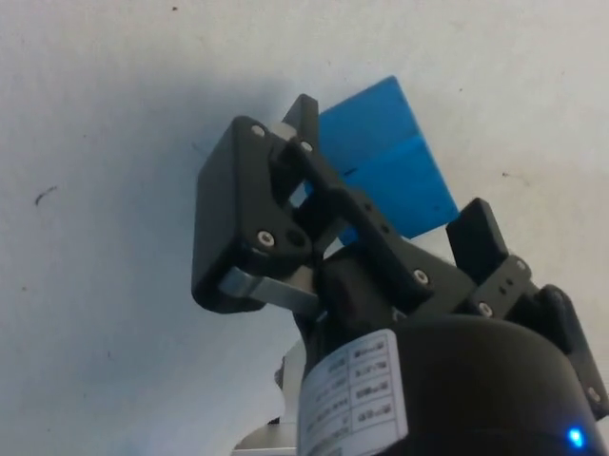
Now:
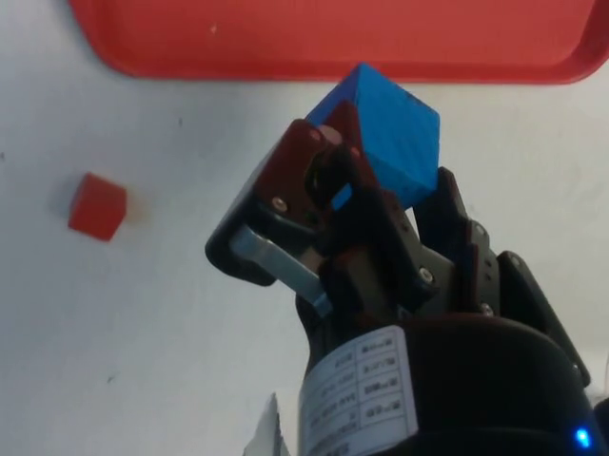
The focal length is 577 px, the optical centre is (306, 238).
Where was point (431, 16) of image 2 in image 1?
out of view
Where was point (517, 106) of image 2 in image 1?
out of view
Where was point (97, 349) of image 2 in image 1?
[4, 135]
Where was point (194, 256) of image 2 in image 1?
out of view
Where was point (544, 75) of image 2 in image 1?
out of view
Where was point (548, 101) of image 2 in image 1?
out of view
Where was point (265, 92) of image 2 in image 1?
out of view
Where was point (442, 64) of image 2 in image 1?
out of view
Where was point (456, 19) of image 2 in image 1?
out of view
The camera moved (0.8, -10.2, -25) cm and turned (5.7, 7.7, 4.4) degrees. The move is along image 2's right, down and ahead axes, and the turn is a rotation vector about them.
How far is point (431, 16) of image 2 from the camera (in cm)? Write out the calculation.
In image 1: out of view, so can't triangulate
Depth ≈ 38.3 cm
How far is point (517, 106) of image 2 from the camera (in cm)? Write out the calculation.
In image 1: out of view, so can't triangulate
Depth ≈ 44.2 cm
